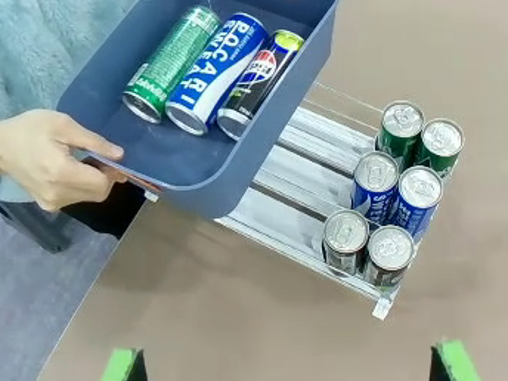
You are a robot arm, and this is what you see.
Let me know the depth of the dark can seen at [344, 229]. I need it in inches. Roughly is fine.
=> 23in
What's the distance between the blue can seen at [194, 104] and the dark blue rectangular plastic bin seen at [217, 186] (inches)? Roughly is fine.
=> 4in
How long is it, the blue can seen at [194, 104] (inches)? Roughly is fine.
=> 6in
What's the minimum gripper opening that fits around the dark can seen at [344, 229] (inches)? Roughly is fine.
=> 2in
depth check: the dark blue rectangular plastic bin seen at [217, 186] vs the blue-and-white can seen at [421, 185], which is farther
=> the blue-and-white can
